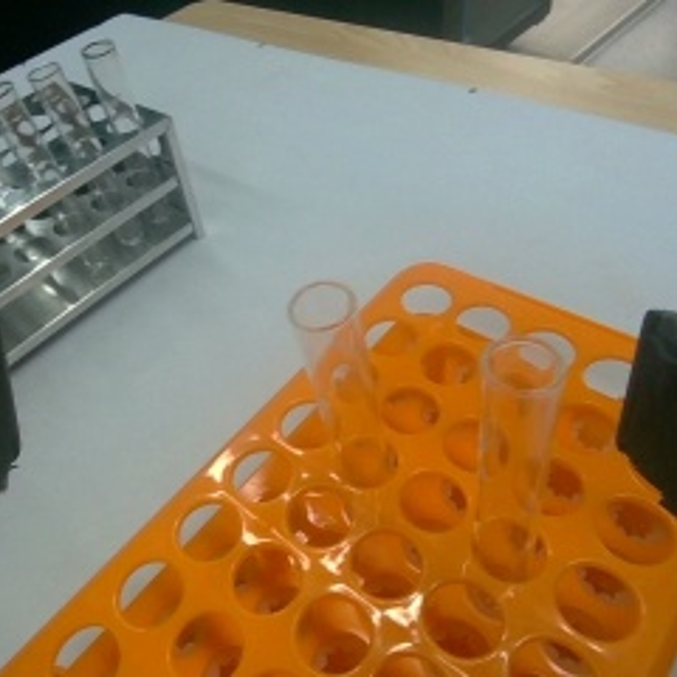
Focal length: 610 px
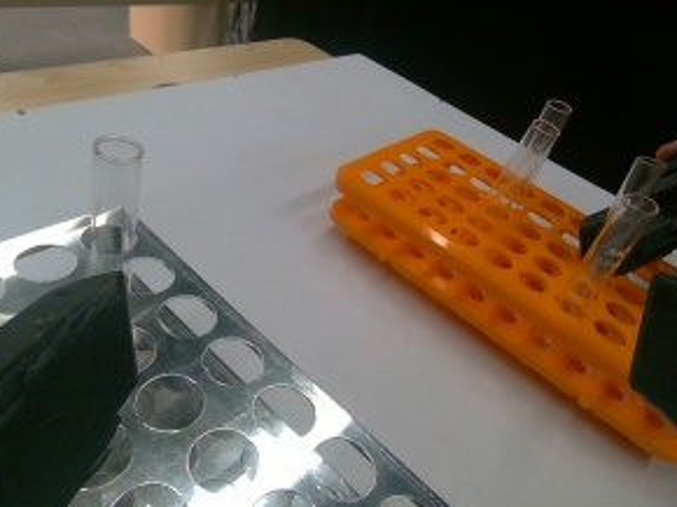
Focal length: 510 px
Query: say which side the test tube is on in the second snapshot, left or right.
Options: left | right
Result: left
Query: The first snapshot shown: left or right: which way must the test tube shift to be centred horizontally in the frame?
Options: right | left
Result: left
